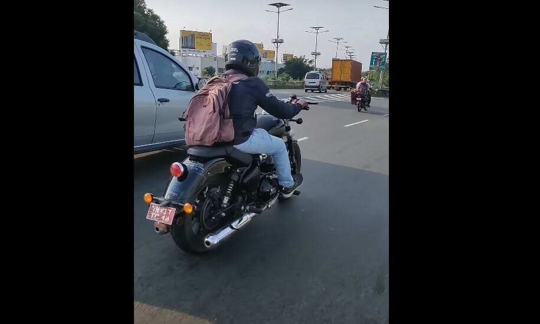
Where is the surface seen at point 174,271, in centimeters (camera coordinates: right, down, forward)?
(-68, 79, 288)

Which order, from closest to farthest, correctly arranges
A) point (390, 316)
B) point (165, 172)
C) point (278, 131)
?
point (390, 316) → point (278, 131) → point (165, 172)

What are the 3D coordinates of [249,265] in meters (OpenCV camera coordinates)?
(-0.15, 0.77, 2.99)

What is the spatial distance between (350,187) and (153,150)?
280cm

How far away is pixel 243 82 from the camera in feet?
10.1

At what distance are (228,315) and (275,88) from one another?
286 cm

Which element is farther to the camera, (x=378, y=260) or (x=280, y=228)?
(x=280, y=228)

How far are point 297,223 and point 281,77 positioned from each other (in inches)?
91.5

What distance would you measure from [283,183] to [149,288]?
5.38ft

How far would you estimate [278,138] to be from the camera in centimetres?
369

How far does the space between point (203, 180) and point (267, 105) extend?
852mm

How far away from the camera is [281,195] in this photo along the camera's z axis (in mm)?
4109

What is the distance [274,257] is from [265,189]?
732 mm

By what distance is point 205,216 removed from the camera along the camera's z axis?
3129 mm

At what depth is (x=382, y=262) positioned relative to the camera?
308cm

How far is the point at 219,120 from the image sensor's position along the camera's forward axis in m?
2.96

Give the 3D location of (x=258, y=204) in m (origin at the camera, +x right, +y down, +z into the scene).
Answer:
(-0.10, 0.39, 3.65)

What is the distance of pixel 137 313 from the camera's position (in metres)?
2.39

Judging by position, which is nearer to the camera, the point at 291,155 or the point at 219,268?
the point at 219,268

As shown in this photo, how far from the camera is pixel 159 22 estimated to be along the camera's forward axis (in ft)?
7.48

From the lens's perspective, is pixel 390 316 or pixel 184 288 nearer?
pixel 390 316

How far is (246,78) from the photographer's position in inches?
122

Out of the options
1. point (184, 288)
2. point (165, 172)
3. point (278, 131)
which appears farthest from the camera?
point (165, 172)
